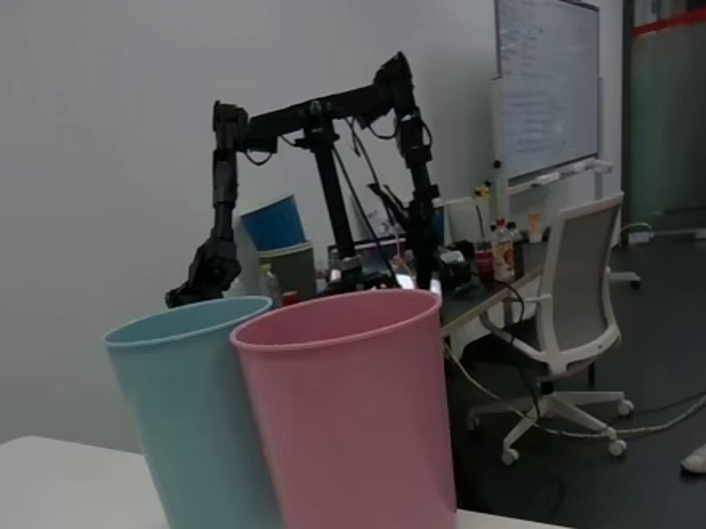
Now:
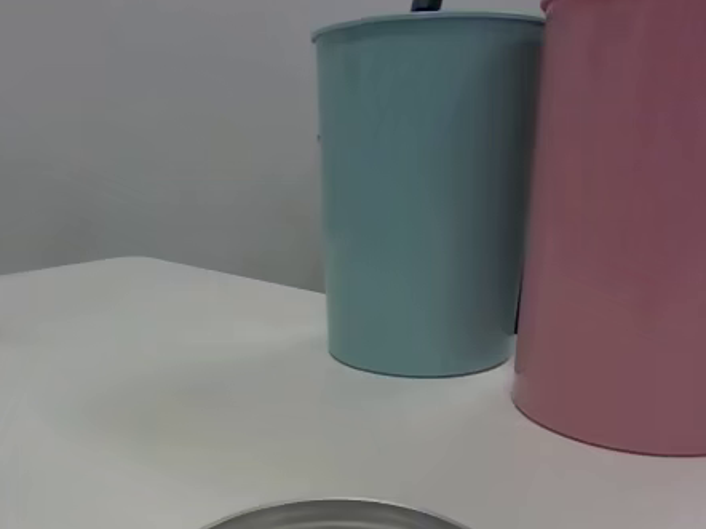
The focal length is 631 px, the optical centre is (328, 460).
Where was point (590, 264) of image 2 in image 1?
[296, 496]
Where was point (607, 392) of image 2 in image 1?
out of view
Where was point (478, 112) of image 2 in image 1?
[220, 384]
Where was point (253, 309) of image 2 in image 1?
[119, 491]
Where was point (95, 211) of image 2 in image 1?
out of view
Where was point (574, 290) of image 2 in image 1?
[294, 510]
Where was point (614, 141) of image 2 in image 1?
[283, 431]
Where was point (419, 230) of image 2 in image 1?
[203, 461]
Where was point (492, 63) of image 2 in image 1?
[221, 354]
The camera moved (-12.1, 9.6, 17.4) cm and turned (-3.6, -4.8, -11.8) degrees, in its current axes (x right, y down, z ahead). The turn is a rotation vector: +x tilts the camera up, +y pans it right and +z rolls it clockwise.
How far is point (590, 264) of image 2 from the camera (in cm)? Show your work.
Same point in image 1: (296, 496)
Lens distortion: small
Without the rotation = (296, 496) rotated by (3.6, 4.8, 11.8) degrees = (346, 455)
Shift in x = 346 - 590 = -244 px
Pixels from centre = 346 - 328 = 18 px
Depth = (focal length * move right - pixels from centre * move ahead) / shift = (631 * (-12.1) - 18 * 17.4) / (-244) = (-7635.1 - 313.2) / (-244) = -7948.3 / (-244) = 32.6 cm
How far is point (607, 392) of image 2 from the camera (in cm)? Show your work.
Same point in image 1: out of view, so can't triangulate
Estimated depth ~ 33.8 cm
